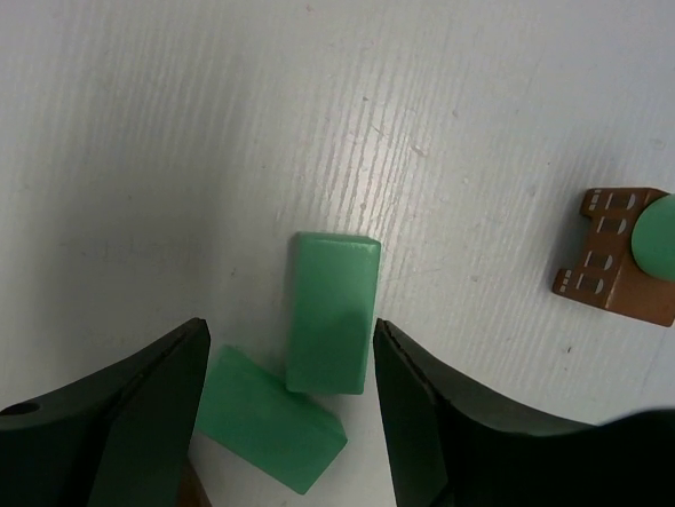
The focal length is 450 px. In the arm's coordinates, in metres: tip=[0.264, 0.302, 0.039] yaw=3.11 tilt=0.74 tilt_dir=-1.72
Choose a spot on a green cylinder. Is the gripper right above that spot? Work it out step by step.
Green cylinder: at (653, 235)
Going straight down, the gripper lands at: (287, 322)
Offset right in the picture ≈ 0.116 m
Offset up in the picture ≈ 0.034 m
Picture right, in the arm's axes = (cos(yaw), sin(yaw)) = (cos(3.11), sin(3.11)) = (-1.000, 0.032)
Picture up, in the arm's axes = (-sin(yaw), cos(yaw)) = (-0.032, -1.000)
Move = offset right × picture right + offset up × picture up = 0.116 × (-1.000, 0.032) + 0.034 × (-0.032, -1.000) = (-0.117, -0.030) m
Goal = tip + move = (0.264, 0.302) + (-0.117, -0.030) = (0.147, 0.272) m
Length of the move = √((-0.117)² + (-0.030)²) = 0.121 m
Lined up (within 0.02 m)? 0.121 ≥ 0.02, so no
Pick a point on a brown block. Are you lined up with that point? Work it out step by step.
Brown block: at (608, 280)
Going straight down, the gripper lands at: (287, 322)
Offset right in the picture ≈ 0.112 m
Offset up in the picture ≈ 0.017 m
Picture right, in the arm's axes = (cos(yaw), sin(yaw)) = (cos(3.11), sin(3.11)) = (-1.000, 0.032)
Picture up, in the arm's axes = (-sin(yaw), cos(yaw)) = (-0.032, -1.000)
Move = offset right × picture right + offset up × picture up = 0.112 × (-1.000, 0.032) + 0.017 × (-0.032, -1.000) = (-0.113, -0.013) m
Goal = tip + move = (0.264, 0.302) + (-0.113, -0.013) = (0.151, 0.289) m
Length of the move = √((-0.113)² + (-0.013)²) = 0.114 m
Lined up (within 0.02 m)? 0.114 ≥ 0.02, so no
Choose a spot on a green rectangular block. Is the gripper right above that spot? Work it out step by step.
Green rectangular block: at (335, 279)
Going straight down, the gripper lands at: (287, 322)
Offset right in the picture ≈ 0.017 m
Offset up in the picture ≈ 0.016 m
Picture right, in the arm's axes = (cos(yaw), sin(yaw)) = (cos(3.11), sin(3.11)) = (-1.000, 0.032)
Picture up, in the arm's axes = (-sin(yaw), cos(yaw)) = (-0.032, -1.000)
Move = offset right × picture right + offset up × picture up = 0.017 × (-1.000, 0.032) + 0.016 × (-0.032, -1.000) = (-0.018, -0.015) m
Goal = tip + move = (0.264, 0.302) + (-0.018, -0.015) = (0.246, 0.287) m
Length of the move = √((-0.018)² + (-0.015)²) = 0.023 m
Lined up (within 0.02 m)? 0.023 ≥ 0.02, so no
